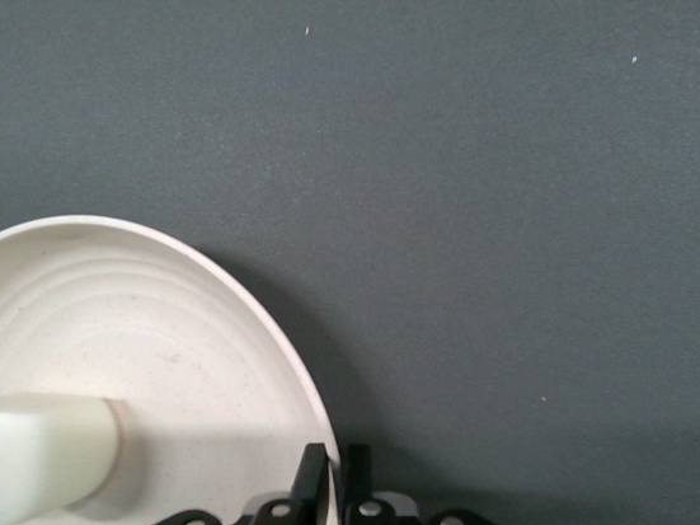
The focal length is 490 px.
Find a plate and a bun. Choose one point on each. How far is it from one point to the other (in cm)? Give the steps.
Plate: pixel (141, 343), depth: about 18.6 cm
Bun: pixel (27, 458), depth: about 15.3 cm
Offset across the image: about 4.0 cm
Depth offset = 18.6 - 15.3 = 3.3 cm
Straight-line distance = sqrt(offset across the image^2 + depth offset^2) = sqrt(4.0^2 + 3.3^2) = 5.2 cm
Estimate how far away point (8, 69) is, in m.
0.204
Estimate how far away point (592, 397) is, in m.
0.157
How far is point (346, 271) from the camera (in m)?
0.174
